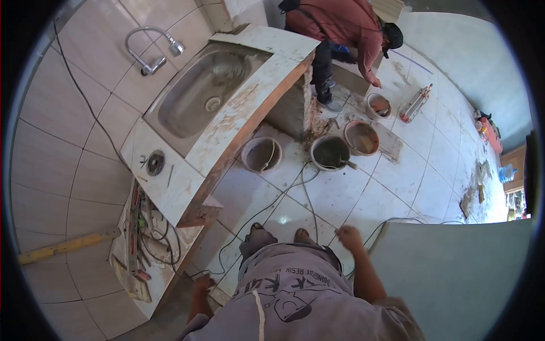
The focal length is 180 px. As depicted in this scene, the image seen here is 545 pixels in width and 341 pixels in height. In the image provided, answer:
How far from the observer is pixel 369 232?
3.882ft

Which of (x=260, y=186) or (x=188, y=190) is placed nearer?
(x=188, y=190)

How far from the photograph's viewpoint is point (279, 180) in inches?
53.84

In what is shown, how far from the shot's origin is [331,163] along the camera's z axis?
1251 mm

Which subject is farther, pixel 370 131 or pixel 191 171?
pixel 370 131

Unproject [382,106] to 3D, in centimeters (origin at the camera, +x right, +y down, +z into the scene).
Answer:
(97.9, -60.1, 123.8)

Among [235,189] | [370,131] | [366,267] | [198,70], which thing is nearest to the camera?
[366,267]

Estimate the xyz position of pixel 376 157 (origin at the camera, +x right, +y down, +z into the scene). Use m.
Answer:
(0.885, -0.148, 1.298)

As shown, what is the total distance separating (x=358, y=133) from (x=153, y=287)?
5.368ft

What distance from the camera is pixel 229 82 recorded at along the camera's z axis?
0.711 metres

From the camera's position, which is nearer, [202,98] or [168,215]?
[168,215]

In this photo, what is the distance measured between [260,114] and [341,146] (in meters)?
0.799

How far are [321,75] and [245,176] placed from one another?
99.6cm

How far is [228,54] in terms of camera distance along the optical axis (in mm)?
639

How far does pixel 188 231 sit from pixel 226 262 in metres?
0.774

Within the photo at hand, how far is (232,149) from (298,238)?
92.1 centimetres

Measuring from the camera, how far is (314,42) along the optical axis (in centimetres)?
53.2

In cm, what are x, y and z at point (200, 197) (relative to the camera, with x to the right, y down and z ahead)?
(-22.8, 7.2, 51.5)

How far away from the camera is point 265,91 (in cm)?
50.0

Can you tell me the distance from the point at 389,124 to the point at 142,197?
1.943m

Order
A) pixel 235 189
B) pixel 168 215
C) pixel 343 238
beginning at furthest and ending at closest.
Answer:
pixel 235 189
pixel 343 238
pixel 168 215

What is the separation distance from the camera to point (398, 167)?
125.0 centimetres

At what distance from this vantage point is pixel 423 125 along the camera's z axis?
1.296 m
